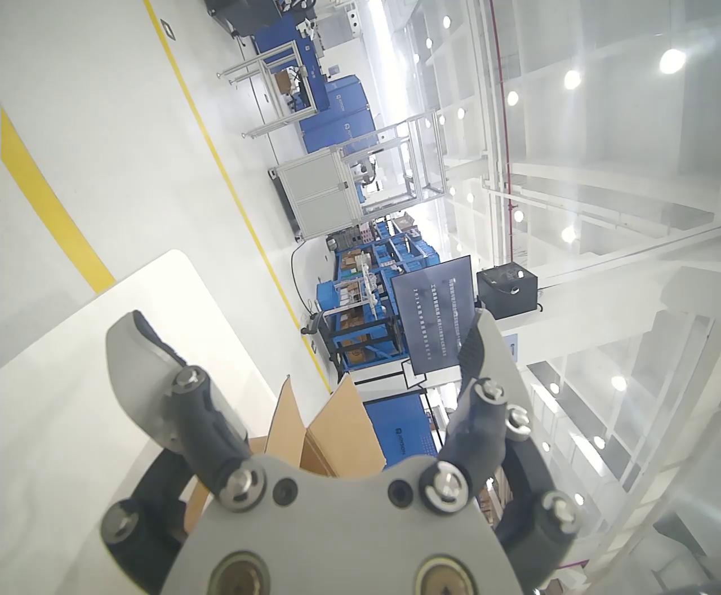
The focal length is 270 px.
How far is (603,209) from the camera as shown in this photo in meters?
3.85

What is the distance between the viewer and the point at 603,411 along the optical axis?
4.27 metres

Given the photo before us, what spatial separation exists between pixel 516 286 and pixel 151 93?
13.558 ft

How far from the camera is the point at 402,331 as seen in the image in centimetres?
309.5

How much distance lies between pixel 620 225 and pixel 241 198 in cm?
516.3

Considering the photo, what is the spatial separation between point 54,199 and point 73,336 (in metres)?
0.97

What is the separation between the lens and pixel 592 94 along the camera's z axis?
11.383 ft

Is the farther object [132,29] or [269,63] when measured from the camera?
[269,63]

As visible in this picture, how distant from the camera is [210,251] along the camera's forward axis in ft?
5.45

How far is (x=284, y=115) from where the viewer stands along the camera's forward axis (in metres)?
2.88

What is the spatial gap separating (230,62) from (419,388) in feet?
15.92

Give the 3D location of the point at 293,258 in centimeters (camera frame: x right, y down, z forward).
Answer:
(-61.3, -52.2, 325.9)

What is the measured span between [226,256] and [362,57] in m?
6.25

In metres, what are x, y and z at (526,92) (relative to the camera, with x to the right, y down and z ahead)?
(3.102, -3.583, 4.317)

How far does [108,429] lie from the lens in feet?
0.92

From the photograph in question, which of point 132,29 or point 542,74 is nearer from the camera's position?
point 132,29

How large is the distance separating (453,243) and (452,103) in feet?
9.66

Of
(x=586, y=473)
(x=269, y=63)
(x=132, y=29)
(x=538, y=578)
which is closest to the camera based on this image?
(x=538, y=578)

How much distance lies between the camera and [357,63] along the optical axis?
554.9 cm

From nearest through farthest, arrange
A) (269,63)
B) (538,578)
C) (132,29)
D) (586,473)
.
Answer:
1. (538,578)
2. (132,29)
3. (269,63)
4. (586,473)

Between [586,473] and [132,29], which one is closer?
[132,29]

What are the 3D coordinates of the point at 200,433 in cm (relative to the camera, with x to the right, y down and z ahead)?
(-3.7, 3.3, 6.7)

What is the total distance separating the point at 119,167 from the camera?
1.14 metres
